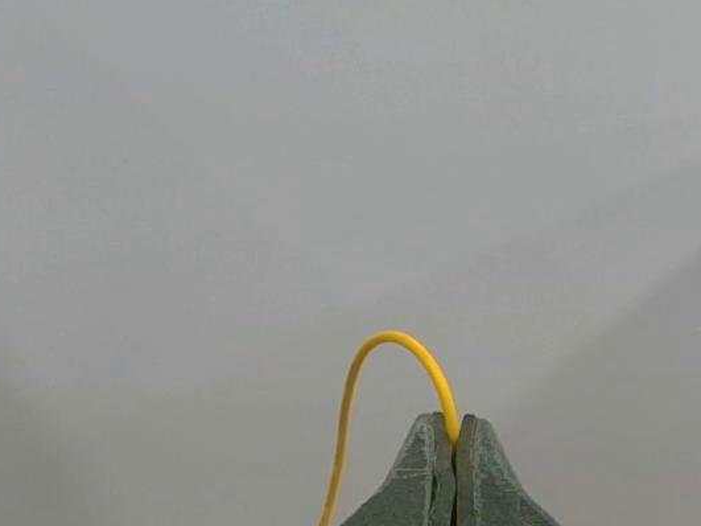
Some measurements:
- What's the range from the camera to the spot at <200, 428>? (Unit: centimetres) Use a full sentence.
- From where the picture was taken, the spot at <200, 428> is about 76.6 centimetres away.
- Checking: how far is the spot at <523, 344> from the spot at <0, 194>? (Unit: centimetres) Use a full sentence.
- From the spot at <523, 344> to the spot at <0, 194> it is 48.0 centimetres.
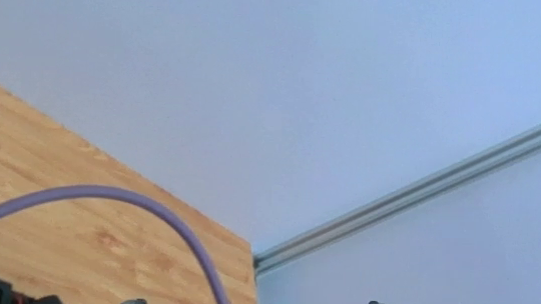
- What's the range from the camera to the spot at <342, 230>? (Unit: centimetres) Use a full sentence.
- From where the picture was taken, the spot at <342, 230> is about 118.3 centimetres away.
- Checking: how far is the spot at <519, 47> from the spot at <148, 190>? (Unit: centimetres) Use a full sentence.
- From the spot at <519, 47> to the spot at <148, 190> it is 58.1 centimetres.
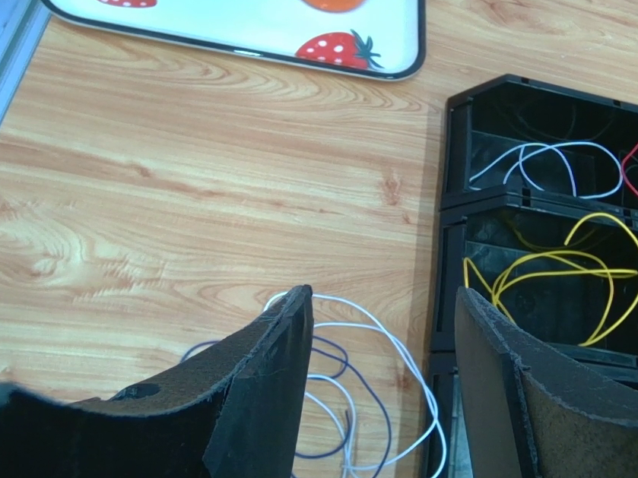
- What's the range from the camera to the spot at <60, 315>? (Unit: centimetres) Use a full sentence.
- From where the picture was taken, the spot at <60, 315> is about 38.0 centimetres away.
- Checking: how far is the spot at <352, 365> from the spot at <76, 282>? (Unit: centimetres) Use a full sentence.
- From the spot at <352, 365> to the spot at <76, 282> it is 21.4 centimetres.
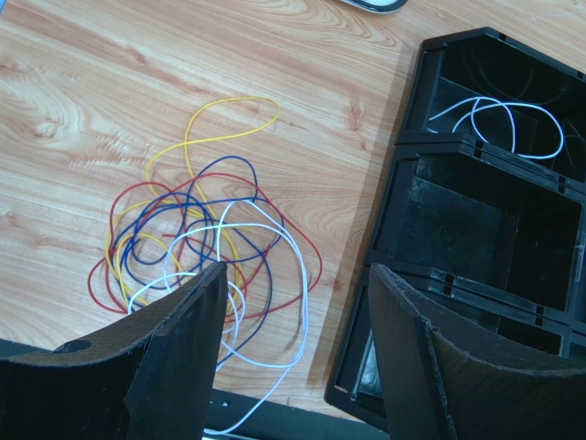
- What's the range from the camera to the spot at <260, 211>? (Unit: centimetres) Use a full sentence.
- From where the picture was taken, the spot at <260, 211> is about 35.9 centimetres away.
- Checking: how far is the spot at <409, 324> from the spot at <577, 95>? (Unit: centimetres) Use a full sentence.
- From the spot at <409, 324> to the spot at <577, 95> it is 42.3 centimetres.
